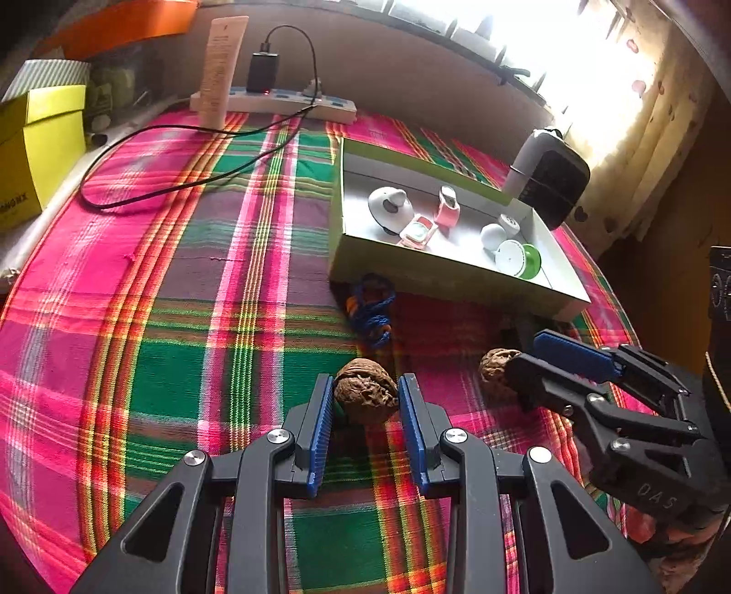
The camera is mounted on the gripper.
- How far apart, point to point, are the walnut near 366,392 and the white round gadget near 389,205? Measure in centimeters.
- ~14.2 centimeters
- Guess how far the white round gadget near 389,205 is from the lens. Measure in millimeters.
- ~196 millimeters
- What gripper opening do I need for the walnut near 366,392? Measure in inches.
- ~0.9 inches
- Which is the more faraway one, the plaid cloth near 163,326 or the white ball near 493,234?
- the white ball
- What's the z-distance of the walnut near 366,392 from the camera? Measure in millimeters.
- ~106 millimeters
